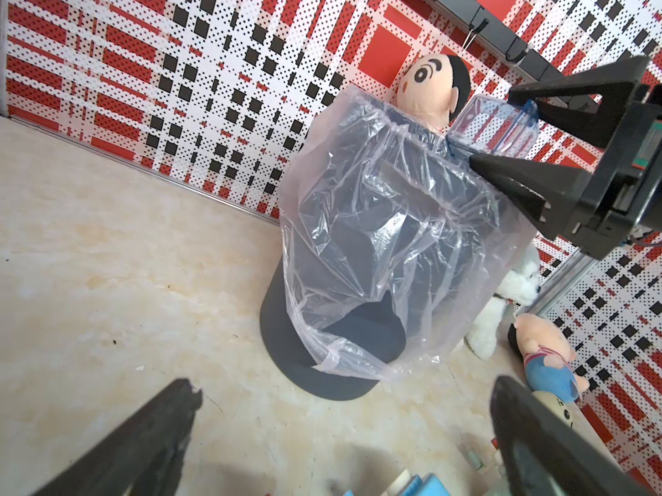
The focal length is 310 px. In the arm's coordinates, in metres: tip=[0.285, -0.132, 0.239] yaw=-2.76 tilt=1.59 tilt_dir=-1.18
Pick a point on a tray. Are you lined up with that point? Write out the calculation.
Tray: at (492, 126)
Spot straight below the gripper: below the picture
Gap right in the picture ≈ 0.082 m
Gap up in the picture ≈ 0.180 m
Picture right, in the arm's axes = (cos(yaw), sin(yaw)) = (cos(-2.76), sin(-2.76)) = (-0.928, -0.372)
Picture up, in the arm's axes = (-sin(yaw), cos(yaw)) = (0.372, -0.928)
Move = gap right · picture right + gap up · picture up = 0.082 · (-0.928, -0.372) + 0.180 · (0.372, -0.928) = (-0.009, -0.198) m
Target = tip + move = (0.285, -0.132) + (-0.009, -0.198) = (0.276, -0.330) m
Distance to move = √((-0.009)² + (-0.198)²) = 0.198 m
Lined up (within 0.02 m)? 0.198 ≥ 0.02, so no
